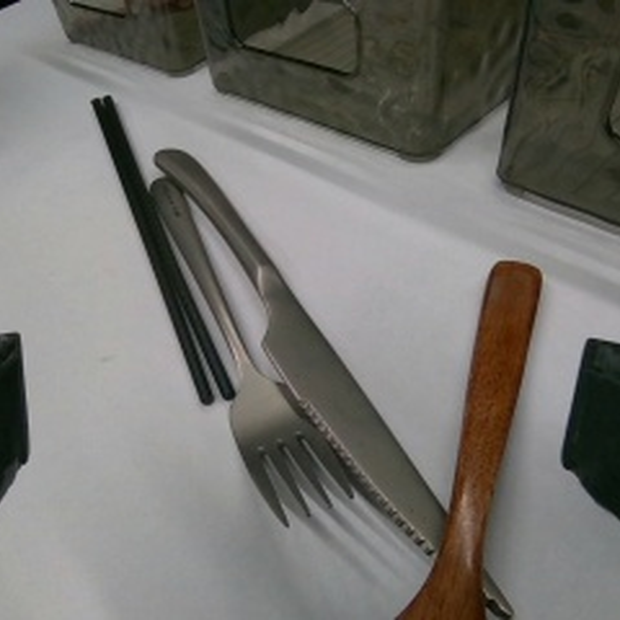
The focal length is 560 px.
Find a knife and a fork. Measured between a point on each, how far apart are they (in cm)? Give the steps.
Knife: pixel (339, 406), depth ~ 16.5 cm
Fork: pixel (280, 443), depth ~ 16.3 cm
Offset across the image ~ 2.0 cm
Depth offset = 16.5 - 16.3 = 0.2 cm
Distance = sqrt(offset across the image**2 + depth offset**2) = sqrt(2.0**2 + 0.2**2) = 2.0 cm
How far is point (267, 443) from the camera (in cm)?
16.4
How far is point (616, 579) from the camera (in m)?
0.125
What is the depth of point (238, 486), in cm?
16.0
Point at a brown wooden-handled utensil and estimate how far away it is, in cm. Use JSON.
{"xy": [505, 329], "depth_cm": 16.9}
